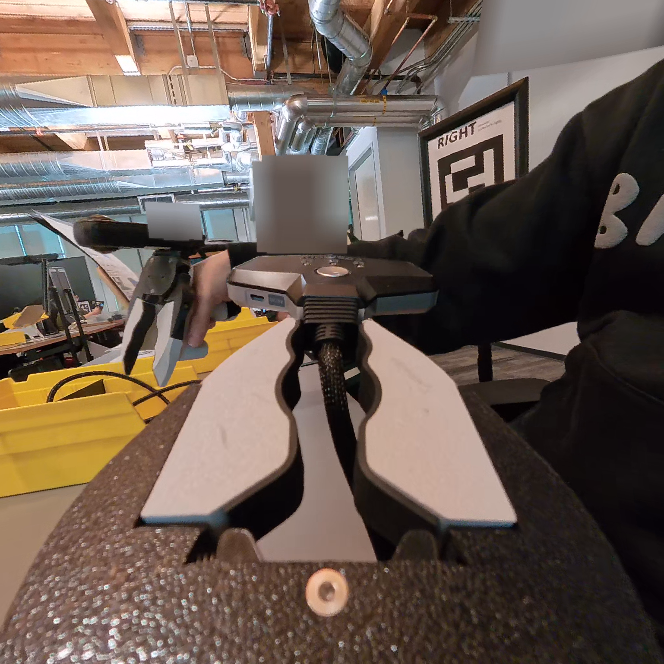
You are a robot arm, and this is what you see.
> Estimate, in the real 3D scene, the distance from pixel <397, 525> to the switch seen at <330, 282>. Reply in plain English.
The segment joining pixel <397, 525> and the switch seen at <330, 282> has a length of 0.10m.
> Which would the camera see as farther away: the switch seen at <330, 282> or pixel <34, 117>? Reply in plain English.
Comparing pixel <34, 117> and the switch seen at <330, 282>, the more distant object is pixel <34, 117>.
> Pixel <238, 30> nearer to the lens than pixel <10, 119>?
no
> If you measured from the camera, would pixel <397, 525> or pixel <38, 26> be closer? Reply in plain English.
Depth-wise, of pixel <397, 525> and pixel <38, 26>, the nearer is pixel <397, 525>.
> Of pixel <127, 439> and pixel <373, 409>, which one is farther from the camera? Reply in plain English.
As for pixel <373, 409> and pixel <127, 439>, the farther away is pixel <127, 439>.
